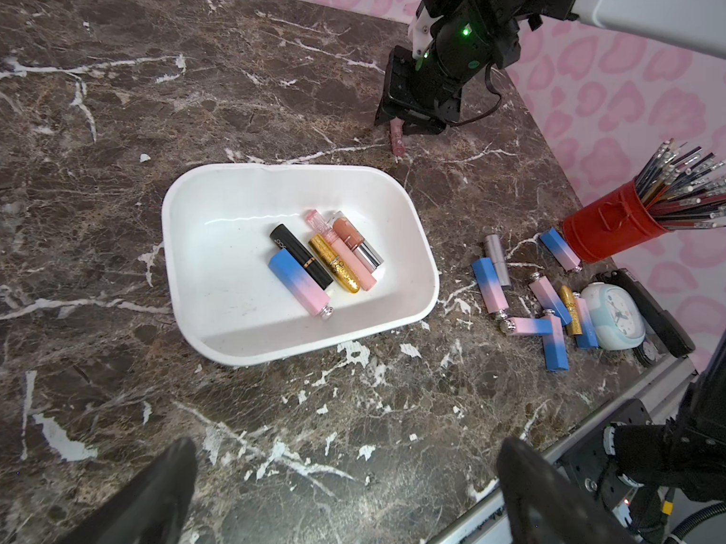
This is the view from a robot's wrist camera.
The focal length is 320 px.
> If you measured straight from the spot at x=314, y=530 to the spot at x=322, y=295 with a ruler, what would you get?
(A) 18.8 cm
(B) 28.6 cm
A
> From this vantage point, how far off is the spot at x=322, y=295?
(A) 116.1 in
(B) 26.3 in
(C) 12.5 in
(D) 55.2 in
C
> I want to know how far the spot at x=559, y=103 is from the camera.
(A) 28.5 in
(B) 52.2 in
A
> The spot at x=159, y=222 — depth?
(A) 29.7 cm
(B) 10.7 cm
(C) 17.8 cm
A
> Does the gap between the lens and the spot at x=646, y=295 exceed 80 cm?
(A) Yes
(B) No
B
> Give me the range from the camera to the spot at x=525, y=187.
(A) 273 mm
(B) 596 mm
B
